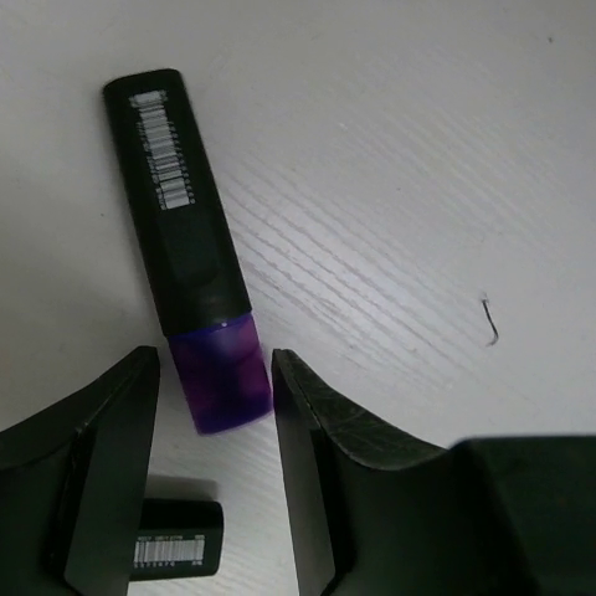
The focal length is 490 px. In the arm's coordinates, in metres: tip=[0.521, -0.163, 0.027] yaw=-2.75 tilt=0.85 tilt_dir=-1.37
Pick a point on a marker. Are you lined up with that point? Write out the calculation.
Marker: at (183, 236)
Where the gripper would land if lowered vertically: (212, 357)
Offset right in the image ≈ -0.009 m
Offset up in the image ≈ 0.036 m
Image right, in the arm's axes = (cos(yaw), sin(yaw)) = (cos(-2.75), sin(-2.75)) = (-0.924, -0.382)
Image up, in the arm's axes = (-sin(yaw), cos(yaw)) = (0.382, -0.924)
Move = offset right × image right + offset up × image up = -0.009 × (-0.924, -0.382) + 0.036 × (0.382, -0.924) = (0.022, -0.030) m
Target = tip + move = (0.521, -0.163) + (0.022, -0.030) = (0.543, -0.193) m
Length of the move = √(0.022² + (-0.030)²) = 0.037 m
Lined up (within 0.02 m)? 0.037 ≥ 0.02, so no
